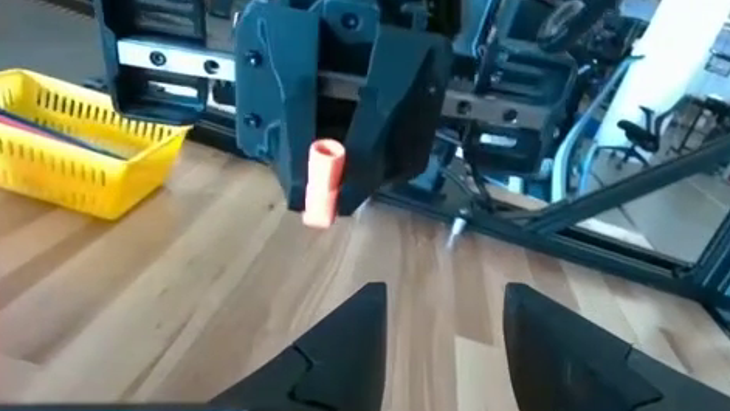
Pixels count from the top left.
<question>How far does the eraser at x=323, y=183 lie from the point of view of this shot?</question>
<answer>15.9 centimeters</answer>
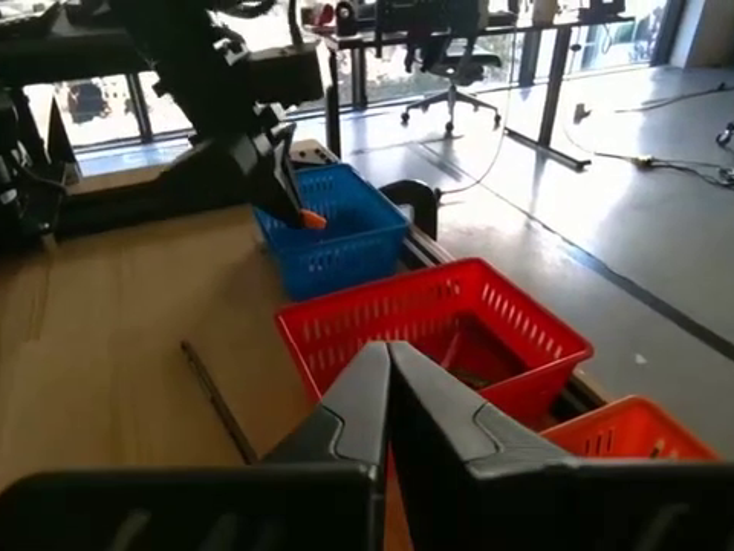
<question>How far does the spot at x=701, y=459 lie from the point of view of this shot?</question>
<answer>21.6 centimeters</answer>
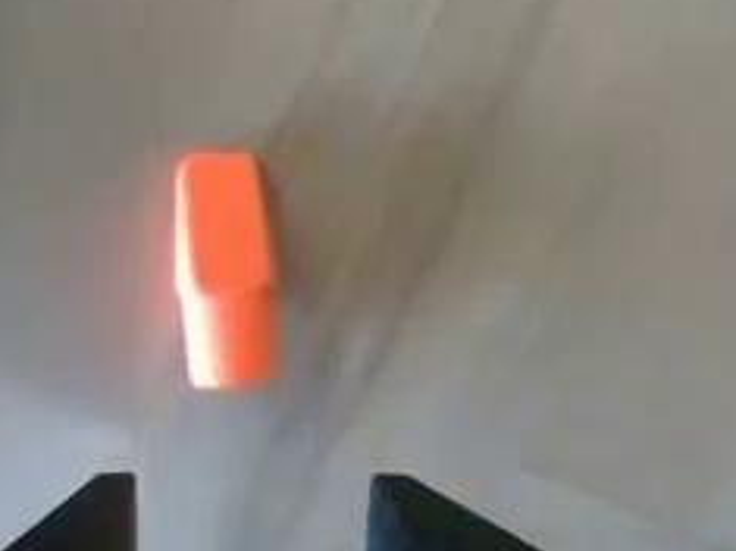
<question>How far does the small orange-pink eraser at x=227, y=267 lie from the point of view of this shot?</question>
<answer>10.5 centimeters</answer>
